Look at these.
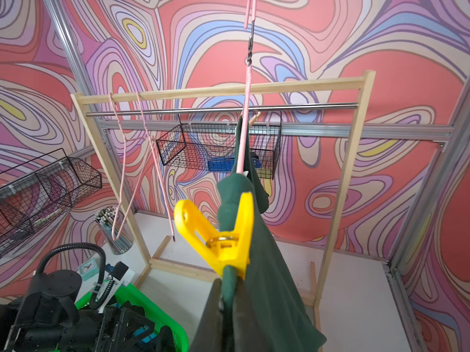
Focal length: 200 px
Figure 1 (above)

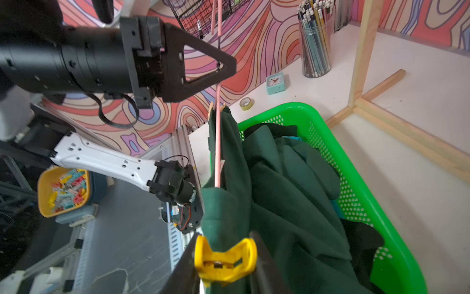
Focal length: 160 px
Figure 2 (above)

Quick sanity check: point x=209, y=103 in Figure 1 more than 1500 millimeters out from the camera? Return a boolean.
False

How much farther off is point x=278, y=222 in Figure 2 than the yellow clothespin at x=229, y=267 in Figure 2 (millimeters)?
~151 millimeters

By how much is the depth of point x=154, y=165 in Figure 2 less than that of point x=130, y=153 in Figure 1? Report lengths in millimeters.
525 millimeters

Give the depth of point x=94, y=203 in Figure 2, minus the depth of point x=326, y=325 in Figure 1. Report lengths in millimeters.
88 millimeters

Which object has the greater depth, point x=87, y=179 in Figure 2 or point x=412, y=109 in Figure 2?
Point x=87, y=179 in Figure 2

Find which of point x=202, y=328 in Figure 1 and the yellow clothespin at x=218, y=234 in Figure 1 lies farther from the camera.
The yellow clothespin at x=218, y=234 in Figure 1

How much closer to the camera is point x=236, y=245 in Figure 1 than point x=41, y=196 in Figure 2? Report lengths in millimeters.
535 millimeters

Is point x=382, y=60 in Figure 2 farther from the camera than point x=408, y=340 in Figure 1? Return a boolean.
False

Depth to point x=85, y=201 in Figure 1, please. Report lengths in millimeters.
~855 millimeters

